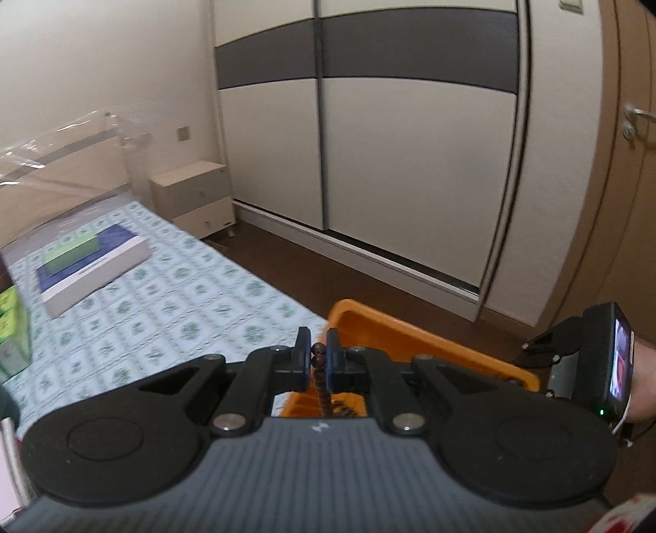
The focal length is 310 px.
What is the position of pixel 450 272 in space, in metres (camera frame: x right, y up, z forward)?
(0.569, -0.056, 1.245)

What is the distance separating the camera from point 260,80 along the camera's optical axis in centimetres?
142.8

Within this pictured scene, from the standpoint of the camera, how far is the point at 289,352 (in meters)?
0.104

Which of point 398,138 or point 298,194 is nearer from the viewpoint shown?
point 398,138

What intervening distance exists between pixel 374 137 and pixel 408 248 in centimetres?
51.5

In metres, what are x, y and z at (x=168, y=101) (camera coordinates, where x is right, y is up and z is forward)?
(-0.927, 0.964, 1.526)

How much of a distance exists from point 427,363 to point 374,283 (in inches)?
55.52

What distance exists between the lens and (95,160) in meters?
1.257

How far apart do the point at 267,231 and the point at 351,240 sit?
0.624 metres

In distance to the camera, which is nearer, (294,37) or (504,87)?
(504,87)

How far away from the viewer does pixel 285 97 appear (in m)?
1.381

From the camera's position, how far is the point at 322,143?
1385 millimetres

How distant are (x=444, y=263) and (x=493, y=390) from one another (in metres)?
1.279

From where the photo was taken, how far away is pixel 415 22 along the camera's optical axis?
2.705 ft

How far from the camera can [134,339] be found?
523 mm

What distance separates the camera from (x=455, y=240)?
1.162 m

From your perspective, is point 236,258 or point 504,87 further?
point 236,258

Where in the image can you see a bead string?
[320, 371]
